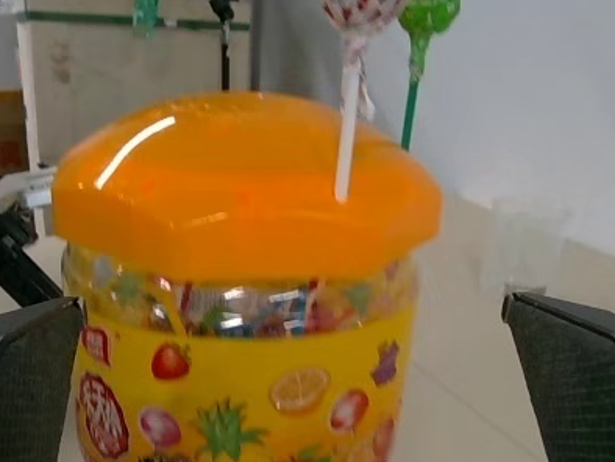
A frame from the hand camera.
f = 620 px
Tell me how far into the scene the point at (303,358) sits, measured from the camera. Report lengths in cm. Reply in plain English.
19.2 cm from the camera.

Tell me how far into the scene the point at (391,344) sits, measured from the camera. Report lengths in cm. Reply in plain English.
21.7 cm from the camera.

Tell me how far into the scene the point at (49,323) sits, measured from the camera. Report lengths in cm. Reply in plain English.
8.6 cm from the camera.

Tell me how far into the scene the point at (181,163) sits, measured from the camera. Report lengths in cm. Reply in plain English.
18.8 cm from the camera.

